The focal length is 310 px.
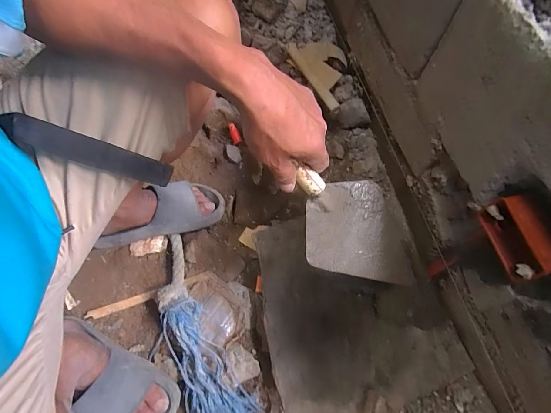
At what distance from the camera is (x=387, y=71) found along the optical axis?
64.9 cm

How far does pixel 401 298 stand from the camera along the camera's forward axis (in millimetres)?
599

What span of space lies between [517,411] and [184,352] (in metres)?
0.557

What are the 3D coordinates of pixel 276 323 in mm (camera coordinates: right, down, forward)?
(2, 227, 603)

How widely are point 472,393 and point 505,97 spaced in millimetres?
518

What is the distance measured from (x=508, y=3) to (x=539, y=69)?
0.306 feet

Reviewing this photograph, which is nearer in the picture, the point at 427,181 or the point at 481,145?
the point at 481,145

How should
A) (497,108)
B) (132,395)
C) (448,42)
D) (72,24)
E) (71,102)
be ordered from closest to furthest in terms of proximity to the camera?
(72,24), (71,102), (497,108), (448,42), (132,395)

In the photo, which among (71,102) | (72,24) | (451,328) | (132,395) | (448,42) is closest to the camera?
(72,24)

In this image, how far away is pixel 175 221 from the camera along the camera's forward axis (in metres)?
0.647

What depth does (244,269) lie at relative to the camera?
27.63 inches

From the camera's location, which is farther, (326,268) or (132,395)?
(132,395)

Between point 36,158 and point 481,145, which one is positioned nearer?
point 36,158

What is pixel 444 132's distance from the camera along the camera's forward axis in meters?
0.502

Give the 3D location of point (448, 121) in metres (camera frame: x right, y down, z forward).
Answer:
(0.276, -0.135, 0.491)

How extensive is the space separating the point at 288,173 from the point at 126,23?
20.2 centimetres

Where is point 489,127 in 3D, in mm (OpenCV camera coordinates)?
(291, -108, 416)

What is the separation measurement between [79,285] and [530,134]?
2.566ft

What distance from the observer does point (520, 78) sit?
353mm

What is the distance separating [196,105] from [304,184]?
0.549 feet

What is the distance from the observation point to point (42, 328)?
1.221ft

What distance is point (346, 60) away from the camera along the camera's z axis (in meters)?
0.774

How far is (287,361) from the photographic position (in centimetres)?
58.2
